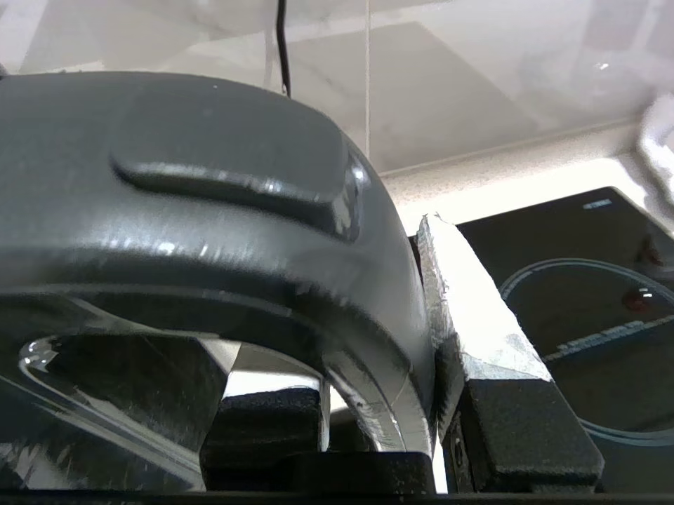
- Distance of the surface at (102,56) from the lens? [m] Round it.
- The surface at (102,56) sits about 0.35 m away.
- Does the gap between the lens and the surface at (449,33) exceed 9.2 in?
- yes
